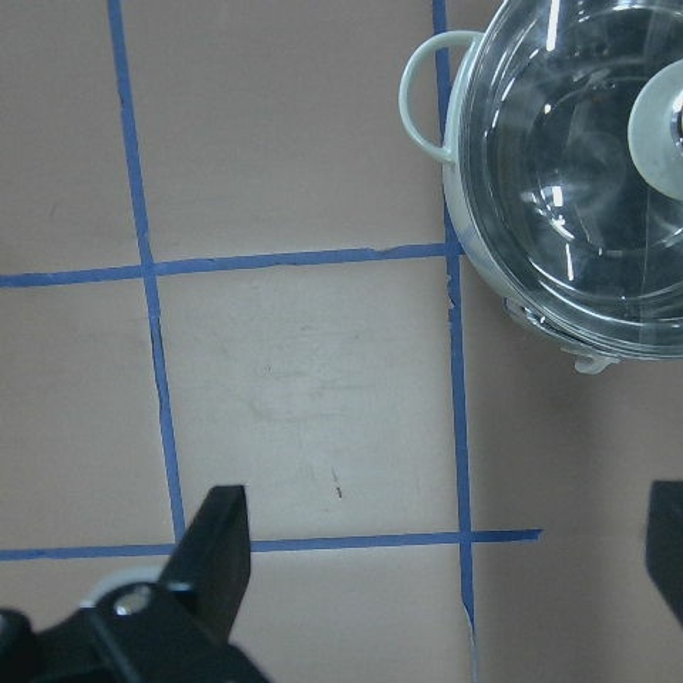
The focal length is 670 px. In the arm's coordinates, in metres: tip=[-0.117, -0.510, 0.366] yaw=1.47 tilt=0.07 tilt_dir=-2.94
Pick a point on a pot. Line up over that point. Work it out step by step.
Pot: at (638, 155)
Where the gripper would land: (434, 322)
Gap right in the picture ≈ 0.102 m
Gap up in the picture ≈ 0.102 m
Picture right, in the arm's axes = (cos(yaw), sin(yaw)) = (cos(1.47), sin(1.47)) = (0.101, 0.995)
Picture up, in the arm's axes = (-sin(yaw), cos(yaw)) = (-0.995, 0.101)
Move = gap right × picture right + gap up × picture up = 0.102 × (0.101, 0.995) + 0.102 × (-0.995, 0.101) = (-0.091, 0.112) m
New position = tip + move = (-0.117, -0.510) + (-0.091, 0.112) = (-0.208, -0.398) m
Length of the move = √((-0.091)² + 0.112²) = 0.144 m
Lined up before moving (within 0.02 m)? 0.144 ≥ 0.02, so no
